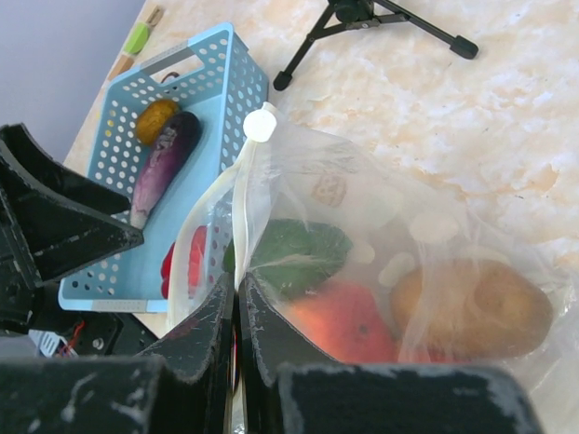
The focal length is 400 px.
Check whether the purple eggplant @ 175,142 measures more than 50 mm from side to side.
no
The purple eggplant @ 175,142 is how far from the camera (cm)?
Looks like 48.1 cm.
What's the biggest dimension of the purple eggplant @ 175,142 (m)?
It's about 0.144 m long.
